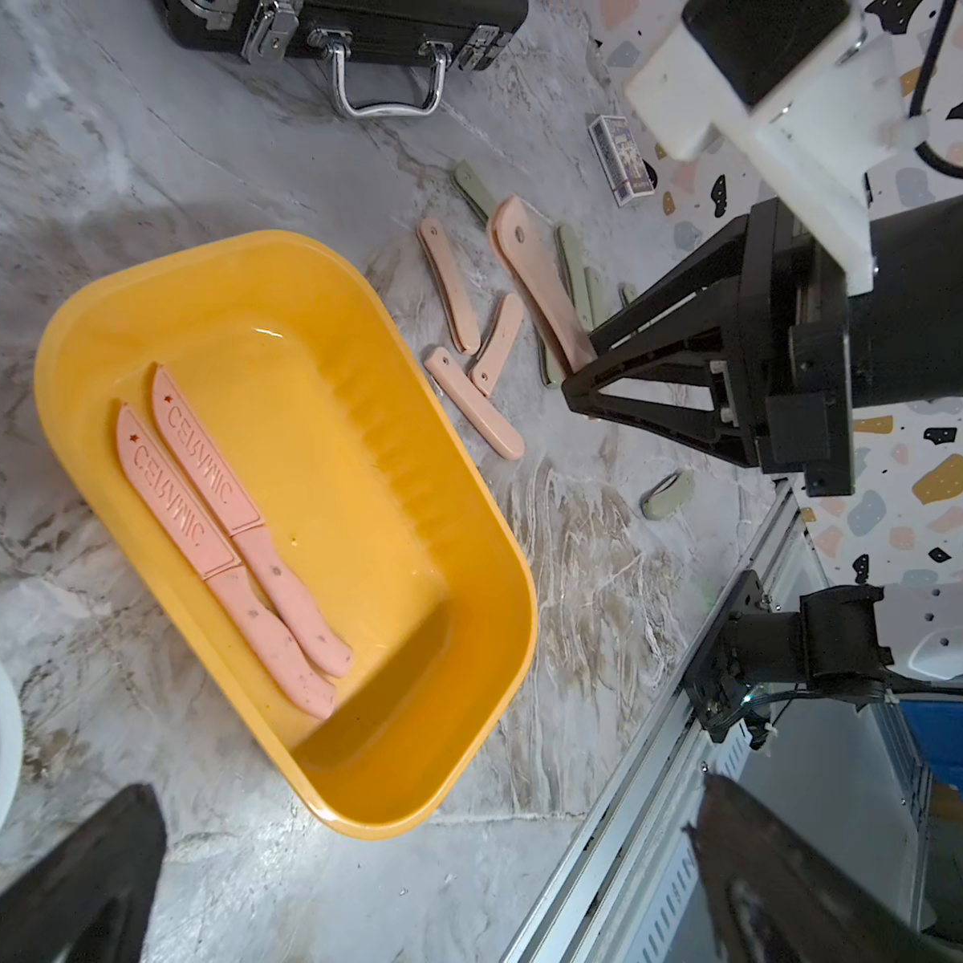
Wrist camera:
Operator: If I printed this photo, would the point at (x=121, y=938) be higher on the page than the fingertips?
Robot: No.
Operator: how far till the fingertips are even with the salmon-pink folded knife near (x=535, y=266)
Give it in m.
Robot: About 0.183 m.
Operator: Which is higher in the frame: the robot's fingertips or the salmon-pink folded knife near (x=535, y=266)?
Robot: The salmon-pink folded knife near (x=535, y=266).
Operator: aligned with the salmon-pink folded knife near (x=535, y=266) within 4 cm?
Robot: No.
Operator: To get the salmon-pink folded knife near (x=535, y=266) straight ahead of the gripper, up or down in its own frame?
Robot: Up.
